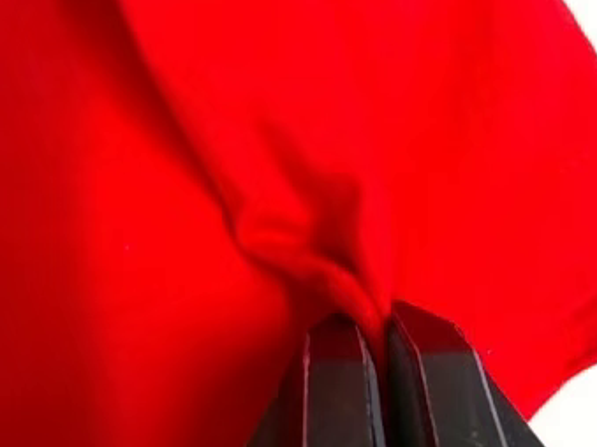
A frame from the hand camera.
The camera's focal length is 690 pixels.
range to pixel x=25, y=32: 10 cm.
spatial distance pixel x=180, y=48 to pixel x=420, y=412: 6 cm.
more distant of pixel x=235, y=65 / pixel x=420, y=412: Pixel x=235, y=65.
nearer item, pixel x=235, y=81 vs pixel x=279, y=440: Pixel x=279, y=440.
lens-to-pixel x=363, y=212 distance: 9 cm.
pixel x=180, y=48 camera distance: 9 cm.
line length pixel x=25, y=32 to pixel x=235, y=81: 3 cm.
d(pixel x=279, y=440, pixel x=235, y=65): 5 cm.
